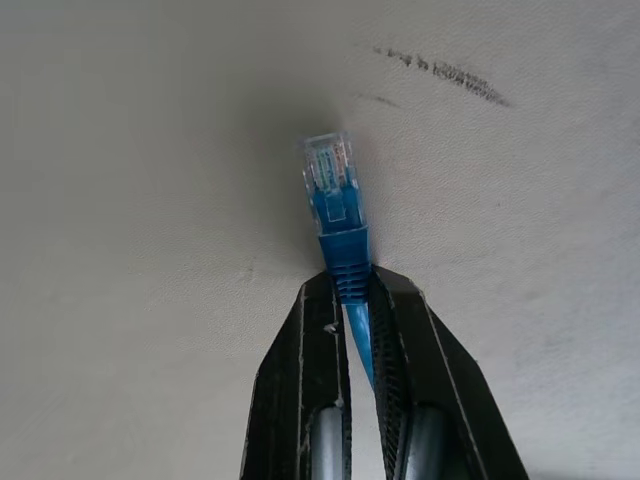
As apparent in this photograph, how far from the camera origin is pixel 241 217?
0.092m

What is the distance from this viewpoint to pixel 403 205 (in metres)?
0.093

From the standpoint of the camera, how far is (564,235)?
99mm

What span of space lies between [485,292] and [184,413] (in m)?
0.102

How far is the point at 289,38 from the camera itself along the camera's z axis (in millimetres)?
74

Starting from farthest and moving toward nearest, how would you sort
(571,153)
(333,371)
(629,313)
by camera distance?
(629,313)
(571,153)
(333,371)

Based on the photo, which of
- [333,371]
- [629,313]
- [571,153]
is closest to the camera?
[333,371]

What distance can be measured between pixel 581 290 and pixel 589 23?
68mm

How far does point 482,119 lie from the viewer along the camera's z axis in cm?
8.4

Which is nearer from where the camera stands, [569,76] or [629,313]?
[569,76]

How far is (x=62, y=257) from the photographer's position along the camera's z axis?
0.096m

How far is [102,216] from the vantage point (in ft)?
0.298

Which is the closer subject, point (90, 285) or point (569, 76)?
point (569, 76)

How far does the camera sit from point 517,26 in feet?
0.247

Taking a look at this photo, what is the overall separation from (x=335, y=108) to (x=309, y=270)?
0.041 m

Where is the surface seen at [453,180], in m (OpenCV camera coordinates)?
(0.032, -0.014, 0.090)

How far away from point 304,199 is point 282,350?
1.46 inches

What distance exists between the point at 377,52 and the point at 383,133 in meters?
0.016

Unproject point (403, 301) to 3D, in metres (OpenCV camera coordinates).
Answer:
(0.017, 0.012, 0.075)

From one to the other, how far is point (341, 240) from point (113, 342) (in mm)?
73

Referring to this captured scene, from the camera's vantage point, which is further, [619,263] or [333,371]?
[619,263]

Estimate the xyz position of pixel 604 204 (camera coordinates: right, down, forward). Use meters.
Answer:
(0.071, -0.009, 0.095)

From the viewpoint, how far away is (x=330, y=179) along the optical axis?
86 mm
